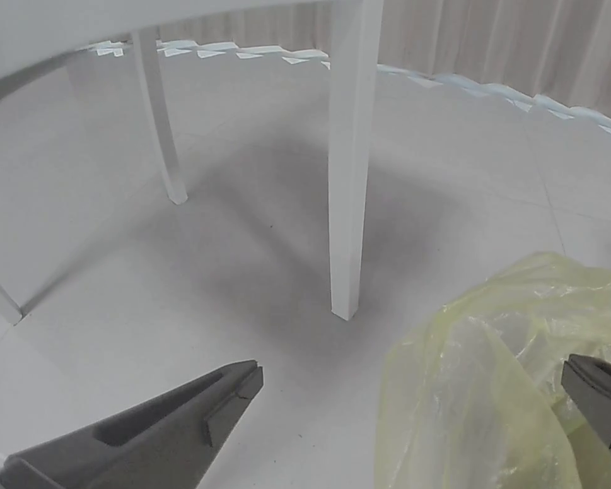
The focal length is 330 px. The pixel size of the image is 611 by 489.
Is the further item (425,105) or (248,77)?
(248,77)

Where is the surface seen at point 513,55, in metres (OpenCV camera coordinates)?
(0.690, -0.660, 0.846)

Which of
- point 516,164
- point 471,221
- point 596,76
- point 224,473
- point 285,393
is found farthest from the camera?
point 596,76

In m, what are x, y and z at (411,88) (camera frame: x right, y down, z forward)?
(0.335, -0.525, 0.967)

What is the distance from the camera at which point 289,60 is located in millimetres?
1192

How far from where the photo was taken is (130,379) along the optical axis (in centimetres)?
37.9

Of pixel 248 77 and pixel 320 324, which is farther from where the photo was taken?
pixel 248 77

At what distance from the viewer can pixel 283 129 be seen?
0.772 meters

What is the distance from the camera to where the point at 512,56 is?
85.1 cm

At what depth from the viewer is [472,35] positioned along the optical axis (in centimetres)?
87.7

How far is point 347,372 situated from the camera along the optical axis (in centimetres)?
36.8

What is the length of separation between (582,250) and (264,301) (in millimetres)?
542

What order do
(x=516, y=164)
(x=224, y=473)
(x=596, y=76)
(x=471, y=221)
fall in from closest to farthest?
(x=224, y=473)
(x=471, y=221)
(x=516, y=164)
(x=596, y=76)

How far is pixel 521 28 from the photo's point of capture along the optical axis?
2.530ft

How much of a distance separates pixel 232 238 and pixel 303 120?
1.376ft

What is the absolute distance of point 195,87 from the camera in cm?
101.5

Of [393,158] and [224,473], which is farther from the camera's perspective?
[393,158]

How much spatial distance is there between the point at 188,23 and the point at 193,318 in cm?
143.6

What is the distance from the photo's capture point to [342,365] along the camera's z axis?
1.233 feet

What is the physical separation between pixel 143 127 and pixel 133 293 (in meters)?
0.549

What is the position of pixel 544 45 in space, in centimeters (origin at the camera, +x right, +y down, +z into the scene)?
(75.6, -66.2, 74.8)

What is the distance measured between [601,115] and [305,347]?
4.316 ft

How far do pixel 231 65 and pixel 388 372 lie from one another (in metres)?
1.230
